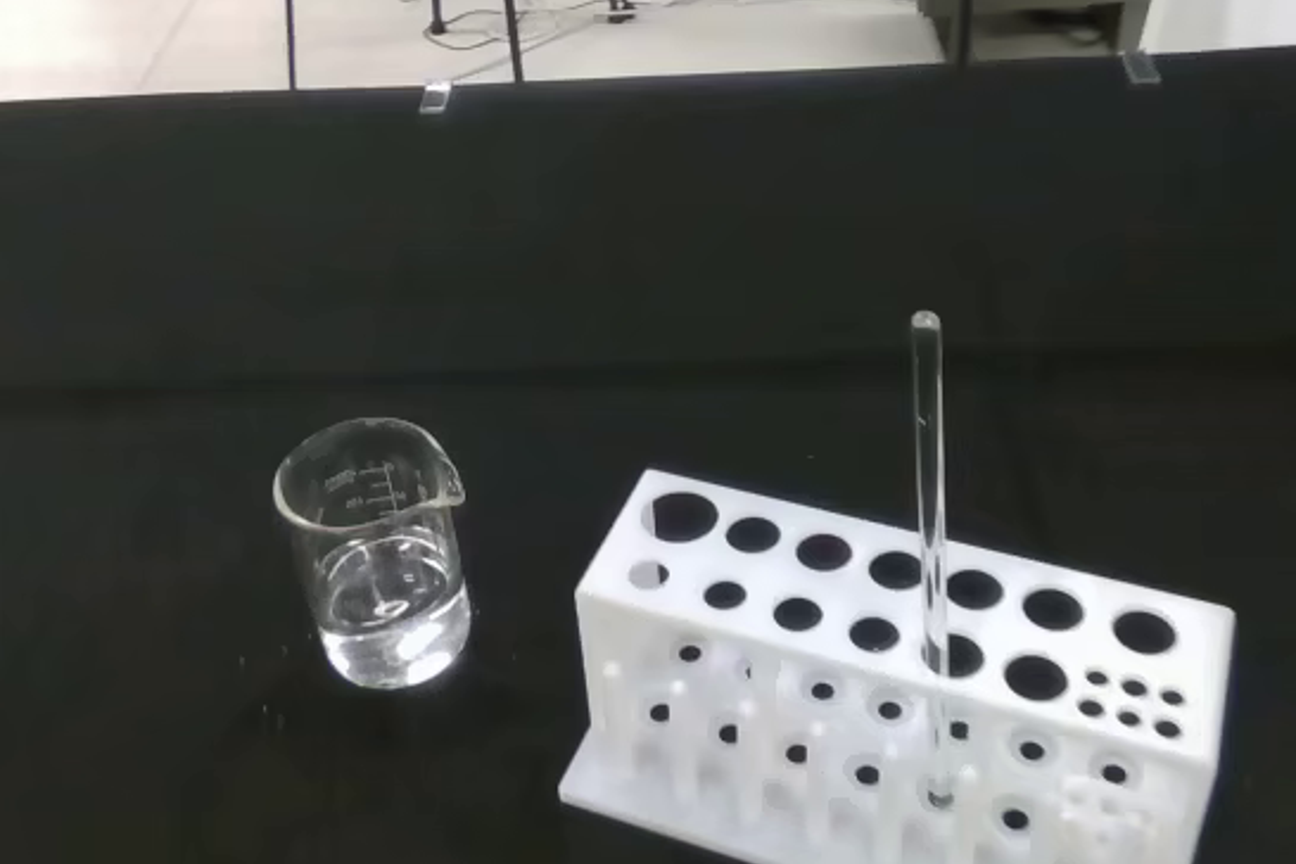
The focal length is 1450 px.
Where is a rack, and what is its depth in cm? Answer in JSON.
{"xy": [907, 701], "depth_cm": 50.8}
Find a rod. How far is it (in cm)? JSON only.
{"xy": [931, 509], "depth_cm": 45.1}
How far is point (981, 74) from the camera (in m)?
1.026
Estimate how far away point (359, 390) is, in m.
0.783
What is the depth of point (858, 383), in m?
0.765
